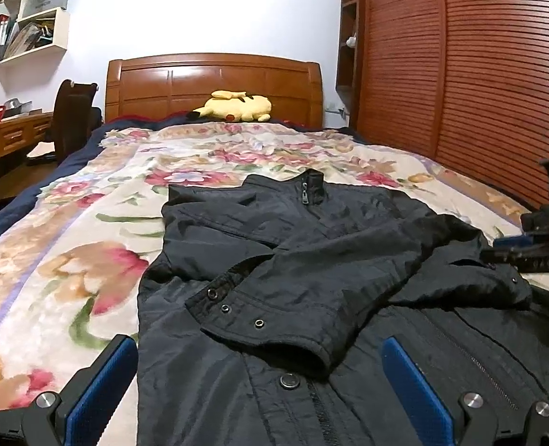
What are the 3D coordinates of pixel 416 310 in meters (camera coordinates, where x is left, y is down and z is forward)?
(-0.143, 0.083, 0.258)

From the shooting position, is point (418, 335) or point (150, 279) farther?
point (150, 279)

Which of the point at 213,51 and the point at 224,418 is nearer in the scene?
the point at 224,418

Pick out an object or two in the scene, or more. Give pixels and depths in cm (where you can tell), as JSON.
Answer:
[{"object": "floral bedspread", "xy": [44, 270], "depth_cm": 27.4}, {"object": "chair", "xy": [75, 114], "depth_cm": 97.9}, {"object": "wooden headboard", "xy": [215, 81], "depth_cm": 159.0}, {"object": "yellow plush toy", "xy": [236, 107], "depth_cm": 151.8}, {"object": "black jacket", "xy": [314, 280], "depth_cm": 27.4}, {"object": "slatted wardrobe", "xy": [480, 71]}]

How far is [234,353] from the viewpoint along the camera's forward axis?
199 millimetres

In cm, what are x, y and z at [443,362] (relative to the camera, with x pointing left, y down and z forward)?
(-13.3, 10.2, 18.0)

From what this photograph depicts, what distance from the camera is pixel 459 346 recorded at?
0.20 metres

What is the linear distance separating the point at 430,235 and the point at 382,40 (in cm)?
147.4

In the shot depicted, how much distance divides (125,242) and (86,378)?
0.32 m

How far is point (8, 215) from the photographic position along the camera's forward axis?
1.350 feet

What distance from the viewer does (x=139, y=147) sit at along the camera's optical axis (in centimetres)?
106.7

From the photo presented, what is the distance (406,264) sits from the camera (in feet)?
0.99

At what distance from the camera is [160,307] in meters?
0.24

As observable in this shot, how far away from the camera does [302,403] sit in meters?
0.16

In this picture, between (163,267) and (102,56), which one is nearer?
(163,267)

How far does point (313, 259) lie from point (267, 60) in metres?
1.72

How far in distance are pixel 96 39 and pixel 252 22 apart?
3.199 feet

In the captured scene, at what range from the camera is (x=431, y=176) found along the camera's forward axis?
2.645 feet
